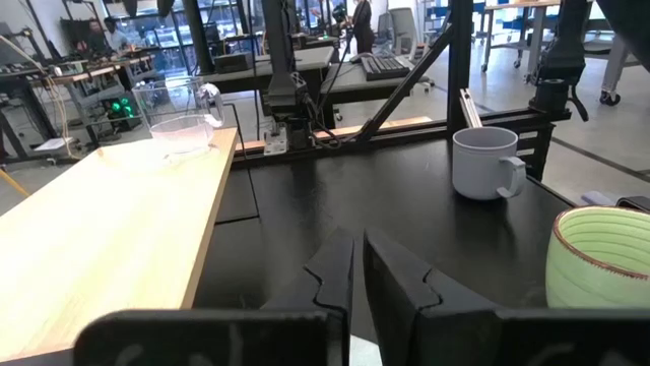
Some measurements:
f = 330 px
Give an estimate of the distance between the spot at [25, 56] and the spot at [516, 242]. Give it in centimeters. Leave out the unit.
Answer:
494.5
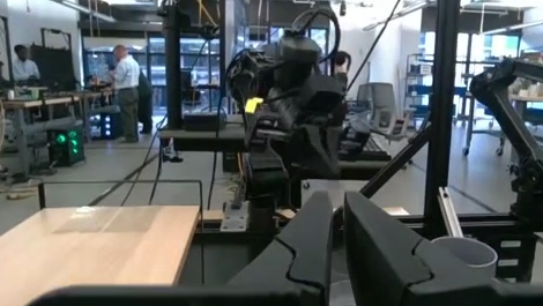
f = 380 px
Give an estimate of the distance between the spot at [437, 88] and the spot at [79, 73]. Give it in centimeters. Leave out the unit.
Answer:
537.8
